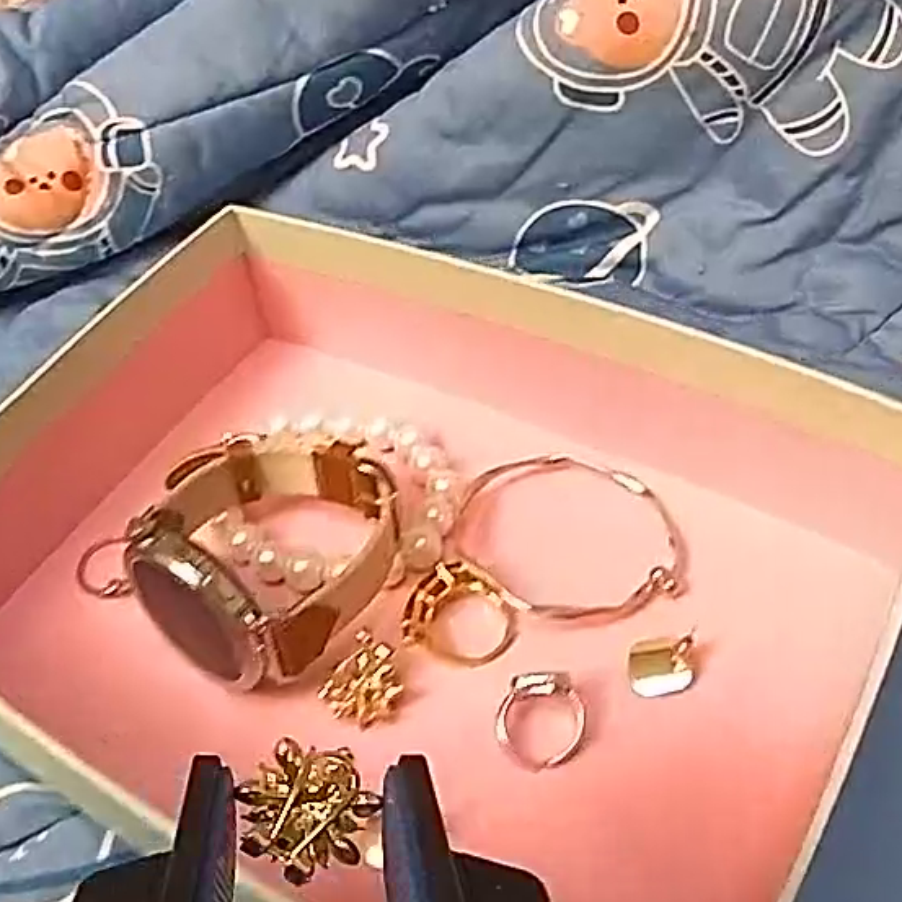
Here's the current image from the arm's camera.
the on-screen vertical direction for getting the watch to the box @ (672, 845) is down
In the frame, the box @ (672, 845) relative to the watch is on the right.
